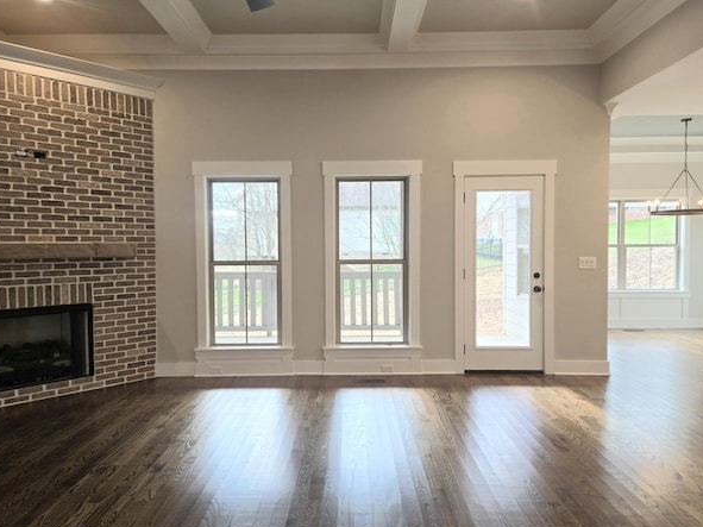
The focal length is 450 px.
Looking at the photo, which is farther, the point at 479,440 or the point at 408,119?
the point at 408,119

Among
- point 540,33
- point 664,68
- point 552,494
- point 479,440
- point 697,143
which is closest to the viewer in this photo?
point 552,494

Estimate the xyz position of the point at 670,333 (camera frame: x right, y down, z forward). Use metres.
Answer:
(4.99, 1.10, 7.12)

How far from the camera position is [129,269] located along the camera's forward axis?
4.42 m

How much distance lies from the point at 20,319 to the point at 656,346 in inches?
292

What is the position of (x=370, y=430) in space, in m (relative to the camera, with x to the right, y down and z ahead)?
(0.13, 1.19, 3.23)

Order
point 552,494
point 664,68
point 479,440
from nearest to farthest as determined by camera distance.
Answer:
point 552,494 → point 479,440 → point 664,68

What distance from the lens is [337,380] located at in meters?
4.48

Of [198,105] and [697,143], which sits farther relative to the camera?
[697,143]

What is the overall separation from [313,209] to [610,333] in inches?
214

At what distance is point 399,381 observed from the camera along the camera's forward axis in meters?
4.44

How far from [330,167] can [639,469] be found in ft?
11.4

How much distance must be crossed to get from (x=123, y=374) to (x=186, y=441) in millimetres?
1771

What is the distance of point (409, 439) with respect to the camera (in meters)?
3.06

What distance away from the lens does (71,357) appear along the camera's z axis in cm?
423

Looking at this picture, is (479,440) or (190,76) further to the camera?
(190,76)

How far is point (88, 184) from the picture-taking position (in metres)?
4.14

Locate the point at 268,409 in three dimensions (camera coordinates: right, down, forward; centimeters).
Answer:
(-68, 119, 363)

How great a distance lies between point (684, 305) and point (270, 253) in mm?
7141

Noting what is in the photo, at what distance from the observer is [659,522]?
6.99 feet

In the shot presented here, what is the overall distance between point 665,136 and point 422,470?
7.15m

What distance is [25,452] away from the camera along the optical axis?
2.87 metres

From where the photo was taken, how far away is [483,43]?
4.43m
